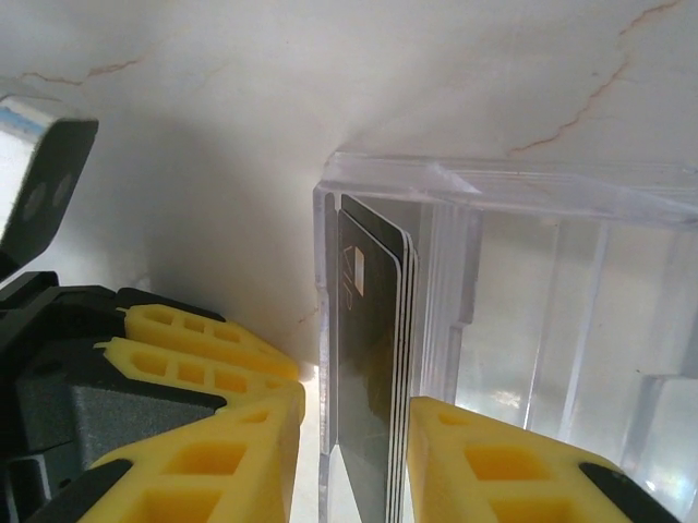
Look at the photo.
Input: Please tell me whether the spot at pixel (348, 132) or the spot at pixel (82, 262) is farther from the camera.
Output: The spot at pixel (82, 262)
